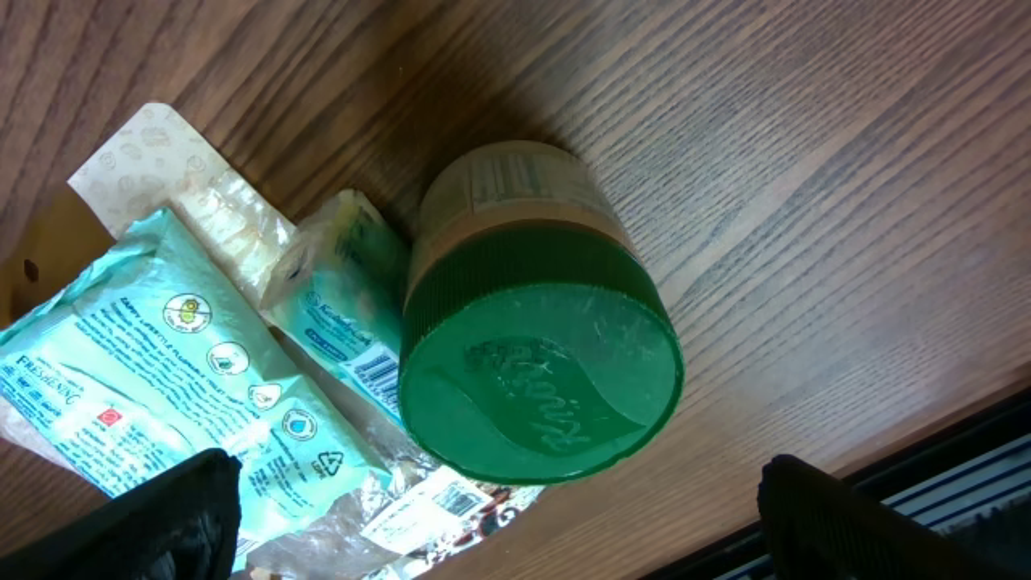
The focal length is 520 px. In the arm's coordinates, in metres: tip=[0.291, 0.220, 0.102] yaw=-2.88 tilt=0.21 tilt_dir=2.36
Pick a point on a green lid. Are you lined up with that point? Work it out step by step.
Green lid: pixel (542, 363)
Spot straight below the gripper: (498, 379)
Error right in the picture ≈ 0.009 m
Error up in the picture ≈ 0.004 m
Picture right, in the arm's axes = (cos(yaw), sin(yaw)) = (cos(-2.88), sin(-2.88)) = (-0.966, -0.259)
Picture up, in the arm's axes = (-sin(yaw), cos(yaw)) = (0.259, -0.966)
Move = error right * picture right + error up * picture up = 0.009 * (-0.966, -0.259) + 0.004 * (0.259, -0.966) = (-0.008, -0.006) m
Goal = tip + move = (0.291, 0.220) + (-0.008, -0.006) = (0.283, 0.214) m
Distance to move = sqrt((-0.008)^2 + (-0.006)^2) = 0.010 m
Lined up (within 0.02 m)? 0.010 < 0.02, so yes
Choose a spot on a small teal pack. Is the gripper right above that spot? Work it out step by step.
Small teal pack: pixel (152, 377)
Spot straight below the gripper: (498, 379)
Error right in the picture ≈ -0.109 m
Error up in the picture ≈ -0.038 m
Picture right, in the arm's axes = (cos(yaw), sin(yaw)) = (cos(-2.88), sin(-2.88)) = (-0.966, -0.259)
Picture up, in the arm's axes = (-sin(yaw), cos(yaw)) = (0.259, -0.966)
Move = error right * picture right + error up * picture up = -0.109 * (-0.966, -0.259) + (-0.038) * (0.259, -0.966) = (0.095, 0.065) m
Goal = tip + move = (0.291, 0.220) + (0.095, 0.065) = (0.386, 0.285) m
Distance to move = sqrt(0.095^2 + 0.065^2) = 0.115 m
Lined up (within 0.02 m)? 0.115 >= 0.02, so no
